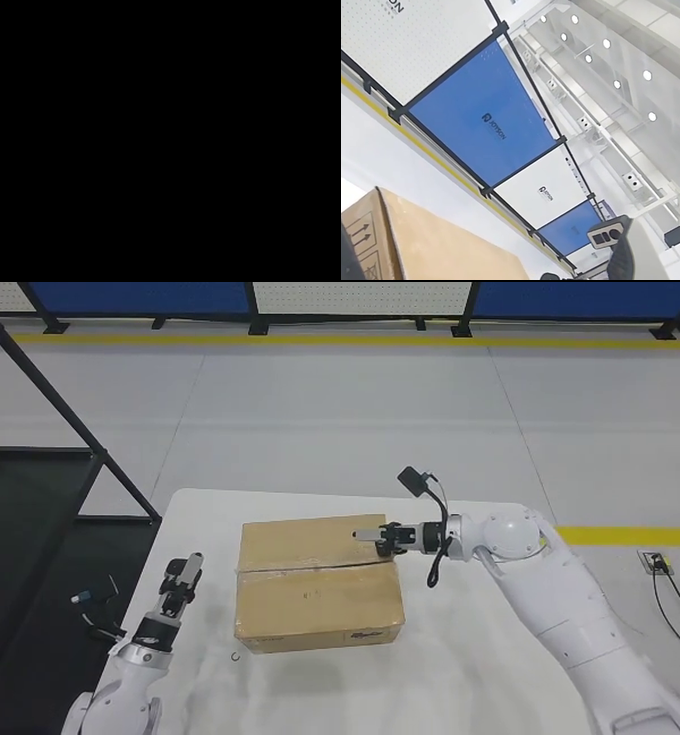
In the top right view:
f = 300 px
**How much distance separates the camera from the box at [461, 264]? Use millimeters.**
279 millimeters

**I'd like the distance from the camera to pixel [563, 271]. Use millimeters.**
4759 millimeters

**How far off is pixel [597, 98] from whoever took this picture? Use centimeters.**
767.0 centimeters

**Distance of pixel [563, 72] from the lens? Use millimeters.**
7980 millimeters

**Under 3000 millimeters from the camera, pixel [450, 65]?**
yep

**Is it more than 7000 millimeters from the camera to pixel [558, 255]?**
nope

